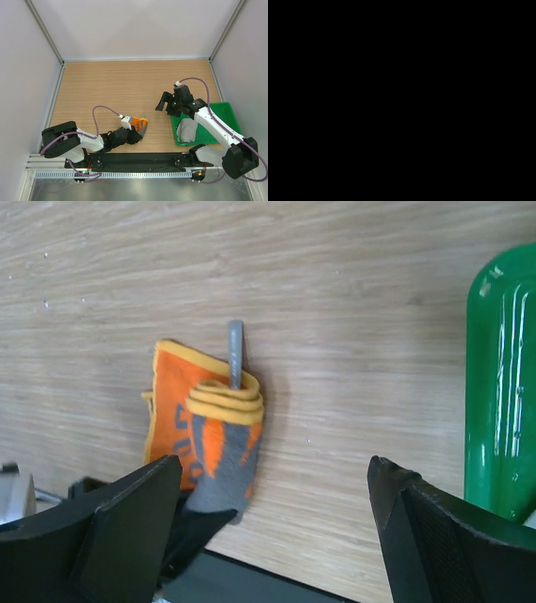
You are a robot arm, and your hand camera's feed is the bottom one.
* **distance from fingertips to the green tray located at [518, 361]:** 14 cm
